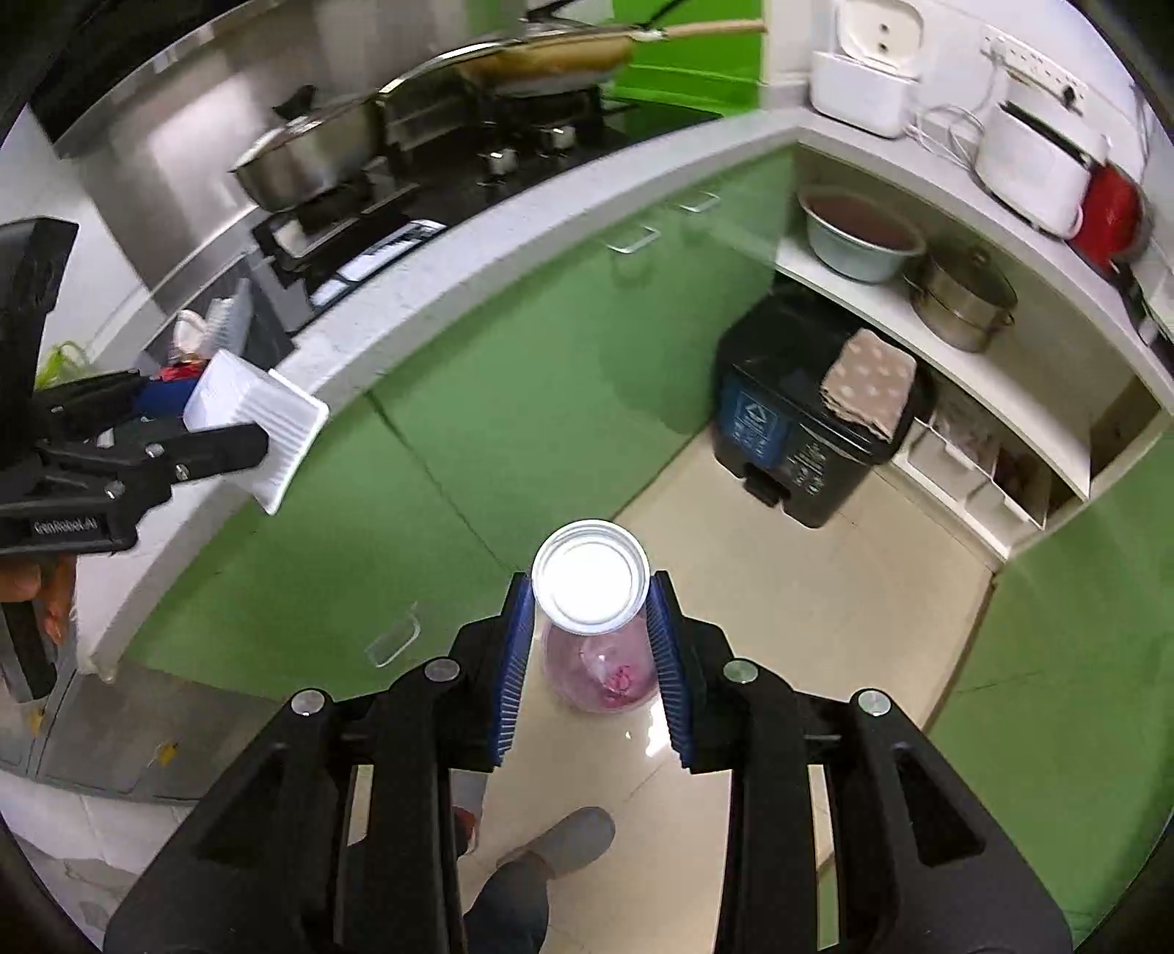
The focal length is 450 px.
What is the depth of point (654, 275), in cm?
56.5
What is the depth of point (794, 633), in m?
0.883
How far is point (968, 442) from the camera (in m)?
0.809
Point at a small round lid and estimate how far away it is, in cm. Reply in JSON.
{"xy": [588, 574], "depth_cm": 12.4}
